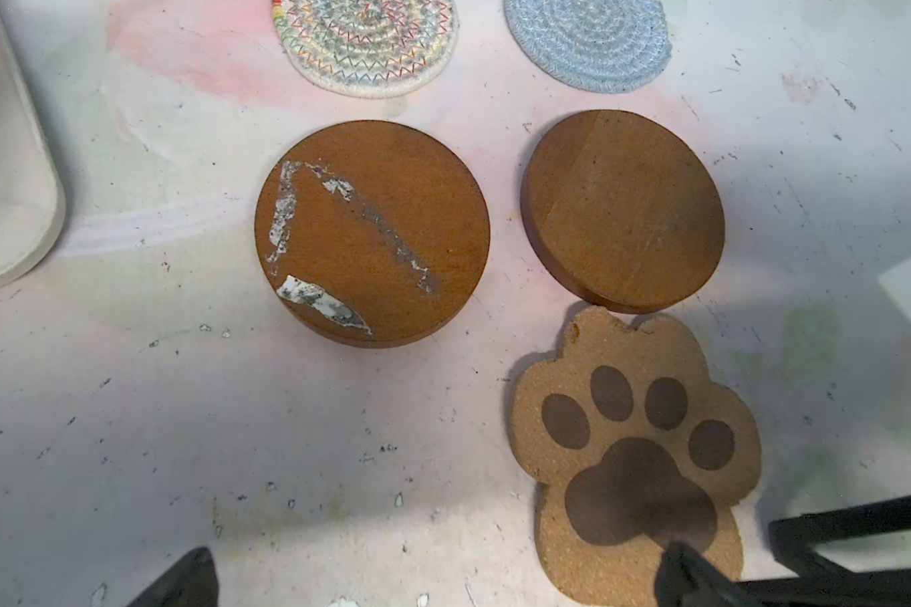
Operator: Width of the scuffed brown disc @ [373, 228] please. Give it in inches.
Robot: 4.3 inches
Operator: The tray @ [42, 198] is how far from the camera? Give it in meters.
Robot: 0.197 meters
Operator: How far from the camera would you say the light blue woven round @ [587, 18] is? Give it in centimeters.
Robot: 28.0 centimeters
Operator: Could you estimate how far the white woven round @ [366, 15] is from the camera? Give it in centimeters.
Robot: 25.6 centimeters
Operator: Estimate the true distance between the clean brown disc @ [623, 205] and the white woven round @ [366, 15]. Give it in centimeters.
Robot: 17.5 centimeters
